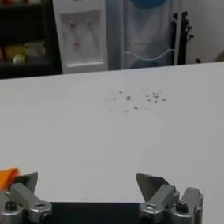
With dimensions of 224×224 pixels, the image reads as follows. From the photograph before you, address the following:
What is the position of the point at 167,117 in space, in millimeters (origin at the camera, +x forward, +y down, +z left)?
(478, 11, -96)

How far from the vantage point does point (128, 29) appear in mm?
1937

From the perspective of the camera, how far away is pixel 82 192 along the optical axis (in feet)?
1.095

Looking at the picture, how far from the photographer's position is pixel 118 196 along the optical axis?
0.326 m

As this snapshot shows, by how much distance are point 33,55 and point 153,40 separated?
0.896m

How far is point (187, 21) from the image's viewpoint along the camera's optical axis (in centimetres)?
184.0

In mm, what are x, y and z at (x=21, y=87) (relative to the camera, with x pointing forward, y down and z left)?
(618, -62, 225)

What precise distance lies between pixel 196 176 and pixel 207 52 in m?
1.871

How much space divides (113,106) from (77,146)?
135mm

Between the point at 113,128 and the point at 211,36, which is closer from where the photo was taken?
the point at 113,128

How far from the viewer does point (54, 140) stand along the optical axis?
42.9 centimetres

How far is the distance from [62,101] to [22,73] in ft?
5.297

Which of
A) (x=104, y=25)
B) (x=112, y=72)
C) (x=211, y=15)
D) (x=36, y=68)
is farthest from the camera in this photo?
(x=211, y=15)

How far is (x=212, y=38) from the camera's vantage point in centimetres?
199.7

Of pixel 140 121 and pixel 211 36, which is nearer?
pixel 140 121

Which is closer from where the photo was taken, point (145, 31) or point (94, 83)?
point (94, 83)

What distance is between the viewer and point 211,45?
2024mm

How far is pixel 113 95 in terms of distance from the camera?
55.8cm

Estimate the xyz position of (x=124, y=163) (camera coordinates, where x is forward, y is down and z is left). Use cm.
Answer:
(37.8, 7.5, -1.6)

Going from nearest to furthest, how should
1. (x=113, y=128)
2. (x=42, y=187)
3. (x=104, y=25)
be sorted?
(x=42, y=187)
(x=113, y=128)
(x=104, y=25)

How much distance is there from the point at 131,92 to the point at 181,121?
13.8cm

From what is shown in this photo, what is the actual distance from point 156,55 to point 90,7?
734mm

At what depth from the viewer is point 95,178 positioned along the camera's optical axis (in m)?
0.353
